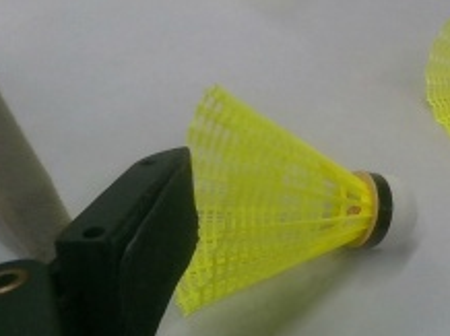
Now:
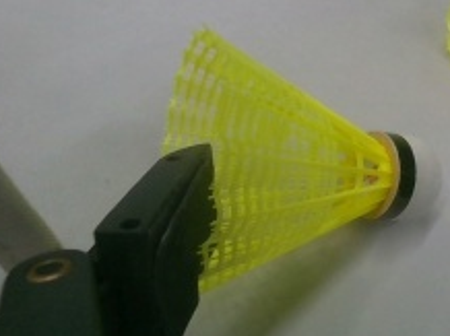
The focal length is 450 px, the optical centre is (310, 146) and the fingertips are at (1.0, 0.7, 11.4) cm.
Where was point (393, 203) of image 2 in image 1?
[373, 233]
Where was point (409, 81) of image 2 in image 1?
[392, 129]
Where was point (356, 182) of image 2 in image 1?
[340, 211]
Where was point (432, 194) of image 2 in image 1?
[409, 226]
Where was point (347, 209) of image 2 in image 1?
[332, 237]
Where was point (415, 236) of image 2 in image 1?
[396, 263]
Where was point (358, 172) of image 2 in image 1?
[342, 201]
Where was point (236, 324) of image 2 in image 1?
out of view
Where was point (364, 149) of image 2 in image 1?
[347, 183]
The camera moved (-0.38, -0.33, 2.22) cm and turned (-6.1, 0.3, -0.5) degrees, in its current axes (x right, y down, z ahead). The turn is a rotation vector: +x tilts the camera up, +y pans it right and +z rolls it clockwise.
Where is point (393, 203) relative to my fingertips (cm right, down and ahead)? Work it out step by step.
In image 1: (373, 233)
Lens distortion: small
Corrected for the turn = (373, 233) rotated by (6.1, -0.3, 0.5) degrees = (369, 185)
Disparity in x = 369 - 393 = -24 px
Pixels from centre = 369 - 310 = 59 px
Depth = (focal length * move right - pixels from centre * move ahead) / disparity = (450 * (-0.38) - 59 * 2.22) / (-24) = (-171 - 130.98) / (-24) = -301.98 / (-24) = 12.6 cm
Right of the camera = (x - centre x) * depth / focal length = (393 - 310) * 12.6 / 450 = 2.3 cm
Down from the camera = (y - centre y) * depth / focal length = (203 - 146) * 12.6 / 450 = 1.6 cm
Offset = (right, down, depth) - fingertips = (2.3, 1.6, 12.6) - (1.0, 0.7, 11.4) = (1.3, 0.9, 1.2) cm
If I closed now, would that point be between the fingertips? maybe
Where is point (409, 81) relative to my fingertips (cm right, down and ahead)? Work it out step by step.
In image 1: (392, 129)
Lens distortion: small
Corrected for the turn = (392, 129) rotated by (6.1, -0.3, 0.5) degrees = (391, 81)
Disparity in x = 391 - 409 = -18 px
Pixels from centre = 391 - 310 = 81 px
Depth = (focal length * move right - pixels from centre * move ahead) / disparity = (450 * (-0.38) - 81 * 2.22) / (-18) = (-171 - 179.82) / (-18) = -350.82 / (-18) = 19.5 cm
Right of the camera = (x - centre x) * depth / focal length = (409 - 310) * 19.5 / 450 = 4.3 cm
Down from the camera = (y - centre y) * depth / focal length = (81 - 146) * 19.5 / 450 = -2.8 cm
Offset = (right, down, depth) - fingertips = (4.3, -2.8, 19.5) - (1.0, 0.7, 11.4) = (3.3, -3.5, 8.1) cm
If I closed now, would that point be between the fingertips? no
